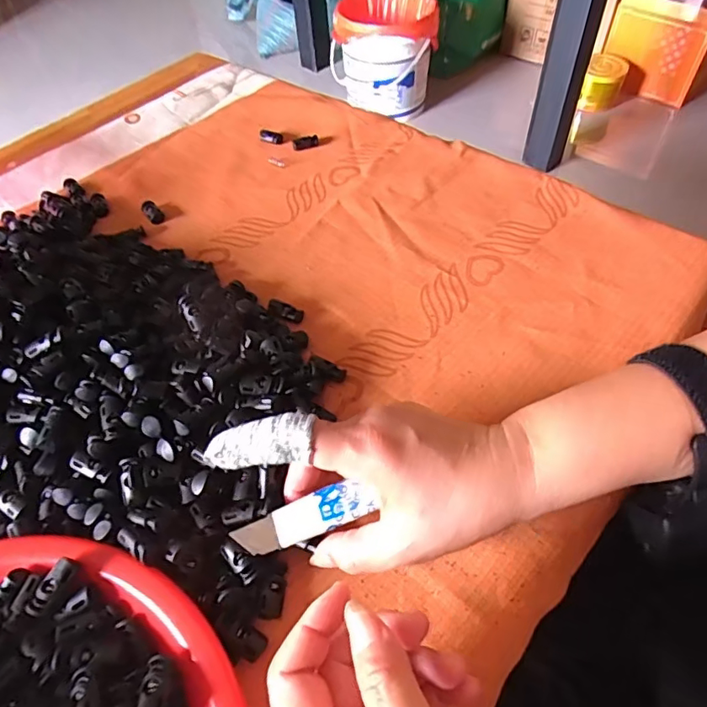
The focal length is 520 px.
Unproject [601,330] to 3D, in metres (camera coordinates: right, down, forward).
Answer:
(0.176, -0.016, 0.369)

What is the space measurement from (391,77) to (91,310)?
4.168 feet

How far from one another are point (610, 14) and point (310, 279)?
1.51 metres

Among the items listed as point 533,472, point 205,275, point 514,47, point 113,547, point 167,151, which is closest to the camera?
point 533,472

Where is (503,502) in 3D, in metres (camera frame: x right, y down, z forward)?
(0.068, 0.068, 0.236)

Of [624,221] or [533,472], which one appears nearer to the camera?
[533,472]

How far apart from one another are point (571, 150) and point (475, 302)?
1443mm

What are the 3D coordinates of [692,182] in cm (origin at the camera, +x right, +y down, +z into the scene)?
(106.5, -53.8, 162.8)

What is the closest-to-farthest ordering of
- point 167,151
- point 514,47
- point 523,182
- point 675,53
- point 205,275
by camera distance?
1. point 205,275
2. point 523,182
3. point 167,151
4. point 675,53
5. point 514,47

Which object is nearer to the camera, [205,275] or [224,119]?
[205,275]

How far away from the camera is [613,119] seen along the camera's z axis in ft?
5.00

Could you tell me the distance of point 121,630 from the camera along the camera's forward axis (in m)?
0.25

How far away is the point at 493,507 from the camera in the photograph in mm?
235

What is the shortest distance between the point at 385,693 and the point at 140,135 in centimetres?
58.5

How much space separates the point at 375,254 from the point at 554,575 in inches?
10.71

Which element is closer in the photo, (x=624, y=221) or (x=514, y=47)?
(x=624, y=221)

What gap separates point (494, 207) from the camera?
462 millimetres

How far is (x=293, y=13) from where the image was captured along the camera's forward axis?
1666mm

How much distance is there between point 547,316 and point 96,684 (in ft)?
1.13

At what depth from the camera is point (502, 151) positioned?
1.86 m

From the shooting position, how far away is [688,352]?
253 millimetres

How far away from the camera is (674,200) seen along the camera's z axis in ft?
5.42

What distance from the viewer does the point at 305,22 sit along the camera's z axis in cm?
162.9
